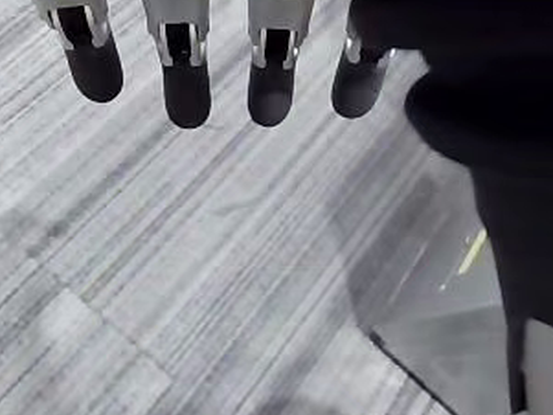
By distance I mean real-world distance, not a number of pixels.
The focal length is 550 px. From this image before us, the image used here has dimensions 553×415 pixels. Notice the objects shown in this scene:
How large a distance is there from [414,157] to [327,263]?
0.19 meters

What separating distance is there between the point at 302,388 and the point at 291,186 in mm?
228

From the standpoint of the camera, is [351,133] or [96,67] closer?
[96,67]

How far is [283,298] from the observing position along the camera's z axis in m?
0.62

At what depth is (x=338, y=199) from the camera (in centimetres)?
67.1

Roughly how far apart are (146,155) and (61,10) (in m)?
0.50

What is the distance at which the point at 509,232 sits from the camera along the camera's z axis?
0.292 feet

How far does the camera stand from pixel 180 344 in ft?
1.89

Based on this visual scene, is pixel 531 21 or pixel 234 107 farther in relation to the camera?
pixel 234 107

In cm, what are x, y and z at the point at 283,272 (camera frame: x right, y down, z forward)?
(0.8, 7.3, 62.7)

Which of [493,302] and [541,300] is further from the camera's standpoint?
[493,302]

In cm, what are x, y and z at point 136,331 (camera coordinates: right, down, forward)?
(-14.1, 12.5, 57.0)

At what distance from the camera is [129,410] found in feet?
1.79

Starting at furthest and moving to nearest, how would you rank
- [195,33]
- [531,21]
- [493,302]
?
[493,302], [195,33], [531,21]

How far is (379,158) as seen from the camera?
2.304ft

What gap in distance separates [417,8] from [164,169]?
57.8 cm

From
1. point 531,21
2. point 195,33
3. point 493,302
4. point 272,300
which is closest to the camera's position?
point 531,21

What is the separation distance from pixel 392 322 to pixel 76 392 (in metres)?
0.33

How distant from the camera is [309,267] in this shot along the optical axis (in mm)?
636

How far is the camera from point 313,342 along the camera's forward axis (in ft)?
2.01

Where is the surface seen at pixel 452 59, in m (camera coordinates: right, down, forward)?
(0.024, -0.020, 0.073)

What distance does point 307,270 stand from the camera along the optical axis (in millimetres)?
635

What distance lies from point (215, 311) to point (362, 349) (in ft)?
0.56
